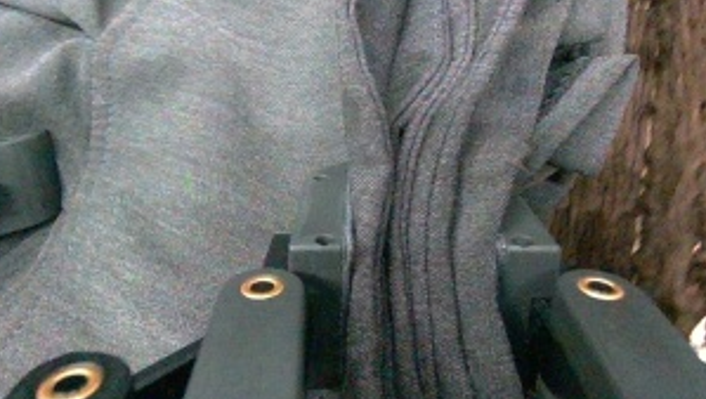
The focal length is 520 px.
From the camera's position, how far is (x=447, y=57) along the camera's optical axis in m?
0.089

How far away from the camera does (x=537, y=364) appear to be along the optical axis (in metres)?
0.075

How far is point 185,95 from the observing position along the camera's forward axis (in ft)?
0.429

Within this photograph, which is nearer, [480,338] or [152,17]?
[480,338]

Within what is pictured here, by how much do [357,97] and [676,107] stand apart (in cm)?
15.8

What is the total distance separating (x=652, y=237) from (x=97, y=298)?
18.0 centimetres

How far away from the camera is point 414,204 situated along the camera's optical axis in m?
0.082

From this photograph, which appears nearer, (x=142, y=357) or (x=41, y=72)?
(x=142, y=357)

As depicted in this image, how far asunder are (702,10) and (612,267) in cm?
9.5

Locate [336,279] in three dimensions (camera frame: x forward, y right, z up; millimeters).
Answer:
(77, -2, -12)

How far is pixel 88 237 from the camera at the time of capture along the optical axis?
11.3 centimetres

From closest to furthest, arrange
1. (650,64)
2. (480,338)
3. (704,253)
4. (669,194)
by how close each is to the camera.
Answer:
(480,338), (704,253), (669,194), (650,64)

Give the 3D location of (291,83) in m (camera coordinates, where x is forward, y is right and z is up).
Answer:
(0.131, -0.016, 0.030)

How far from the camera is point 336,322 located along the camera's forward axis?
76 mm

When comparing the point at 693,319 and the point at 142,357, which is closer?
the point at 142,357

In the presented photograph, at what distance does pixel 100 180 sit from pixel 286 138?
0.146 ft

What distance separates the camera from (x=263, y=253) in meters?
0.109

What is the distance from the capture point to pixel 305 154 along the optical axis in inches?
4.65

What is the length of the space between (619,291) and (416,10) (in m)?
0.059

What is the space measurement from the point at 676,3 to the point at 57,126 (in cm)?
24.1

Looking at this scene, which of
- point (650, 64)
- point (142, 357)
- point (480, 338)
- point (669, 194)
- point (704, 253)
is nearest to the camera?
point (480, 338)

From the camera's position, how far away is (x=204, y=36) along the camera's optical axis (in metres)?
0.141

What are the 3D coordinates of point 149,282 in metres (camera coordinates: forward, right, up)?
(0.110, -0.044, -0.018)
